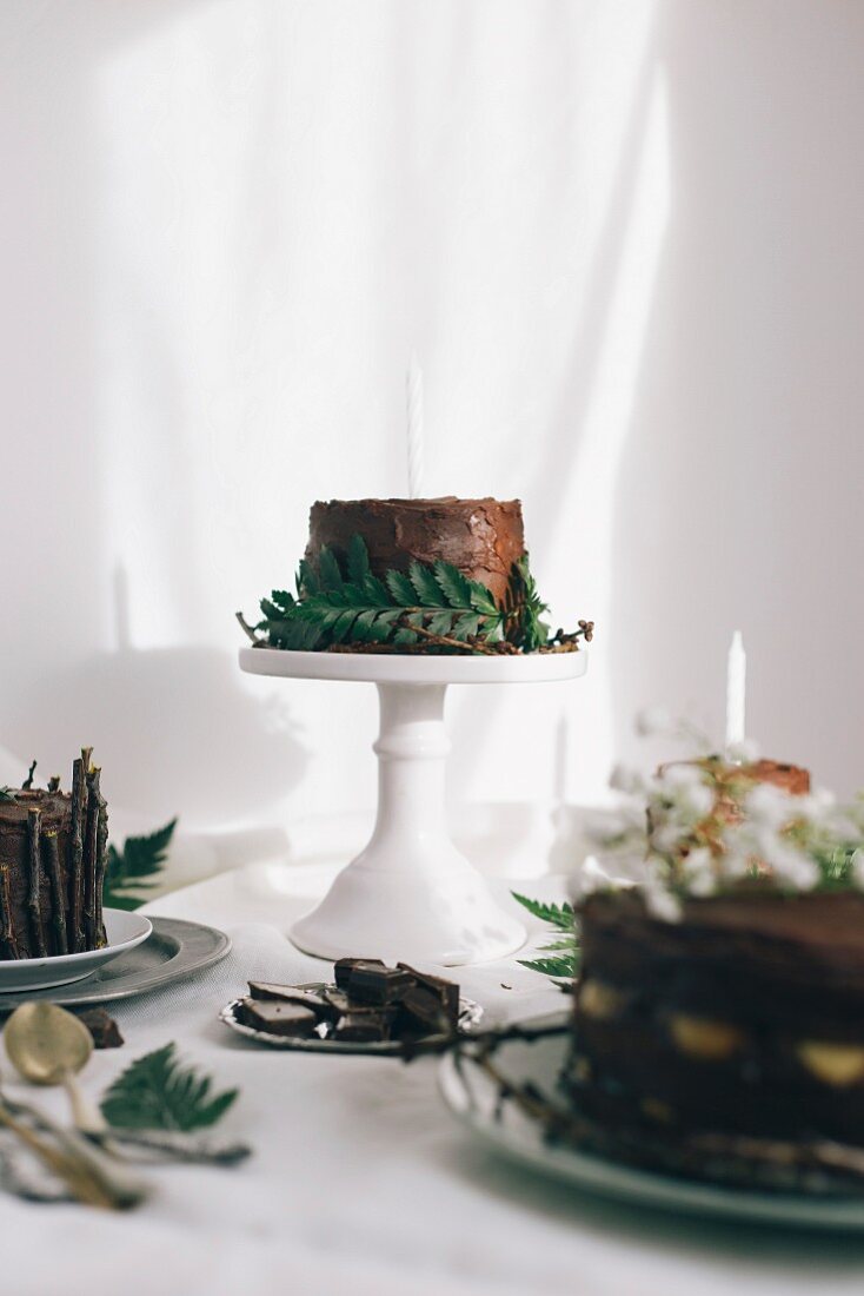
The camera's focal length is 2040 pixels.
At full length, the chocolate bar piece located at column 293, row 997 measures close to 37 mm.
The chocolate cake on stand located at column 414, row 741 measures 163 mm across.
Measured from the camera, the farther of the chocolate cake on stand located at column 414, row 741 and the chocolate bar piece located at column 293, row 997 is the chocolate cake on stand.
